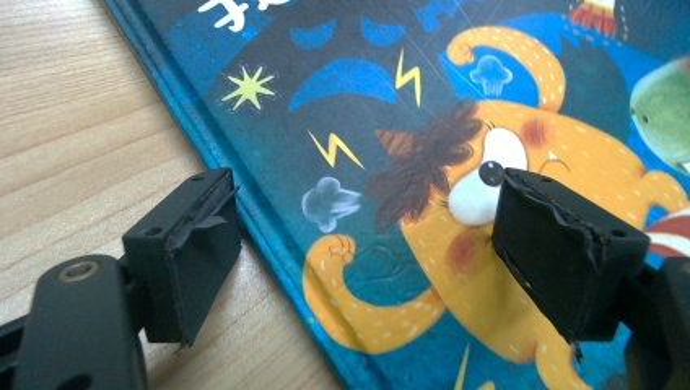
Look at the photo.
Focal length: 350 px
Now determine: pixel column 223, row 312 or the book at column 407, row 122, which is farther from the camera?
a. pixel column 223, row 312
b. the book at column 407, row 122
b
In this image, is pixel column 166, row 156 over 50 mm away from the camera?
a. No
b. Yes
b
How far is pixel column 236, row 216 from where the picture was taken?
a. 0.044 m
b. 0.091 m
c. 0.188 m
b
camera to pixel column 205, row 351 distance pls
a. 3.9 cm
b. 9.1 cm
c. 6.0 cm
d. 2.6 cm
b
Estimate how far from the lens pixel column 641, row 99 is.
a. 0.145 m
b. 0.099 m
a
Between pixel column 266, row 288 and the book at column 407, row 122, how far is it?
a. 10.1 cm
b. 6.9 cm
b
